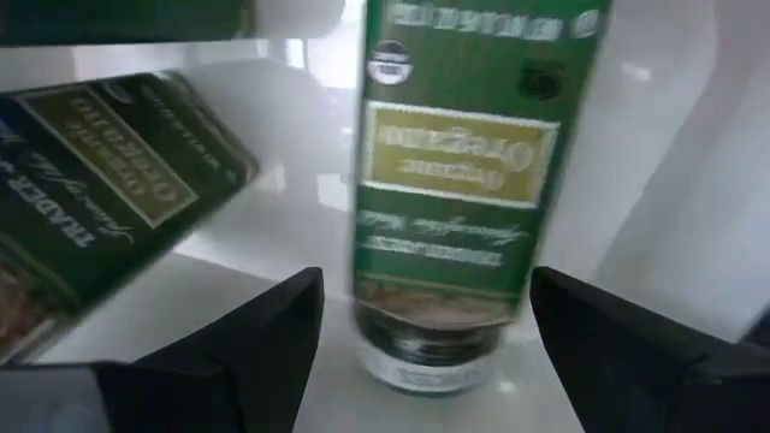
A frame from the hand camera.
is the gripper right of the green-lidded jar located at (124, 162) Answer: Yes
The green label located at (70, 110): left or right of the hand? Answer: Left
